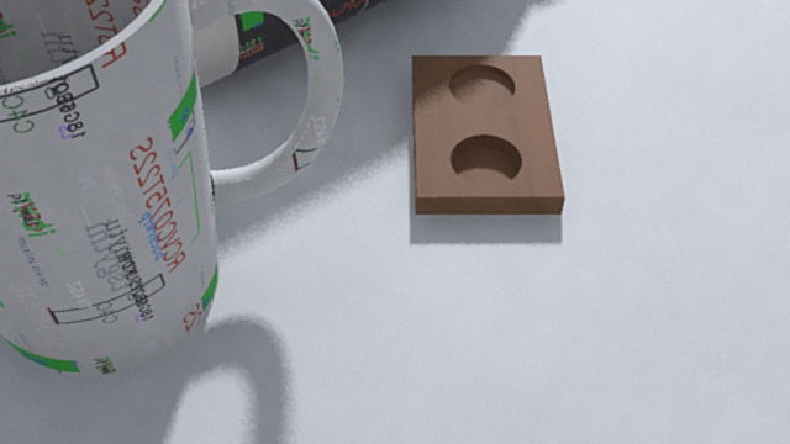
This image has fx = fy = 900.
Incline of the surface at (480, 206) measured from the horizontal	90 degrees
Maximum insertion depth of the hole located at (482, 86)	0.3 cm
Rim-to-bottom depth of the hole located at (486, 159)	0.7 cm
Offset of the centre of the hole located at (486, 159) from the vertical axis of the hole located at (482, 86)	3.8 cm
